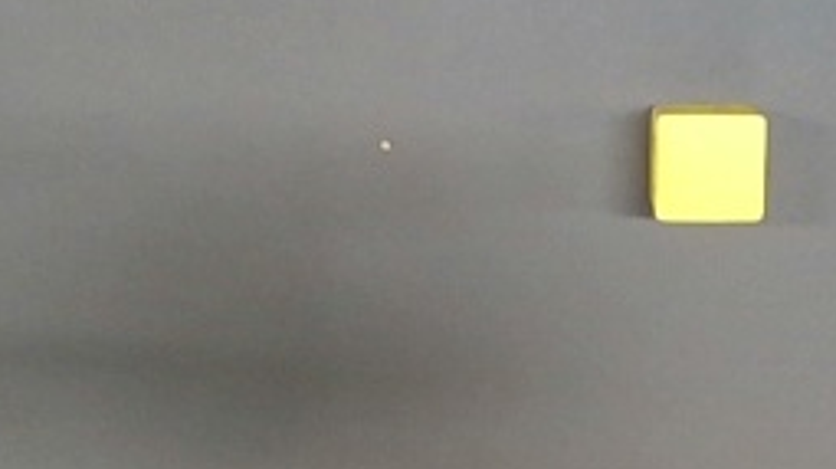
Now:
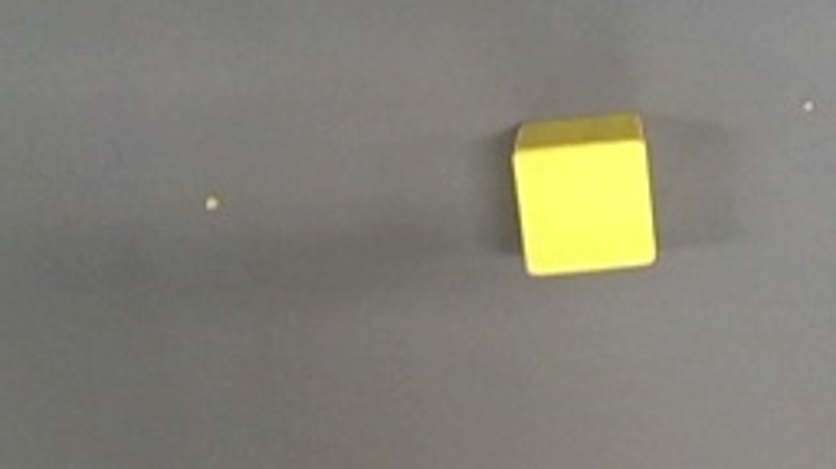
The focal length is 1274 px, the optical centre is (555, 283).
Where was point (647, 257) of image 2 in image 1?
[756, 214]
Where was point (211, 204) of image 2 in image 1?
[384, 146]
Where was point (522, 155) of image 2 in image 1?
[663, 118]
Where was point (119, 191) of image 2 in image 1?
[307, 126]
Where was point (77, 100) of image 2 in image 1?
[285, 44]
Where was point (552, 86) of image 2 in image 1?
[683, 76]
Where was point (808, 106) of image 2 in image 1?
out of view
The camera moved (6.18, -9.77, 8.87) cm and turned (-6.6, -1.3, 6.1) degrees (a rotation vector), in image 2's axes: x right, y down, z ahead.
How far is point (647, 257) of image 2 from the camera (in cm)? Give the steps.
In image 1: (756, 214)
Lens distortion: small
Without the rotation = (756, 214) rotated by (6.6, 1.3, -6.1) degrees = (772, 42)
Shift in y = 42 - 257 = -215 px
Pixels from centre = 42 - 283 = -241 px
Depth = (focal length * move down - pixels from centre * move ahead) / shift = (1274 * (-9.77) - (-241) * 8.87) / (-215) = (-12446.98 - (-2137.67)) / (-215) = -10309.31 / (-215) = 48.0 cm
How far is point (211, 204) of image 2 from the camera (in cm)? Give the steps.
In image 1: (384, 146)
Lens distortion: small
Without the rotation = (384, 146) rotated by (6.6, 1.3, -6.1) degrees = (389, 14)
Shift in y = 14 - 204 = -190 px
Pixels from centre = 14 - 283 = -269 px
Depth = (focal length * move down - pixels from centre * move ahead) / shift = (1274 * (-9.77) - (-269) * 8.87) / (-190) = (-12446.98 - (-2386.03)) / (-190) = -10060.95 / (-190) = 53.0 cm
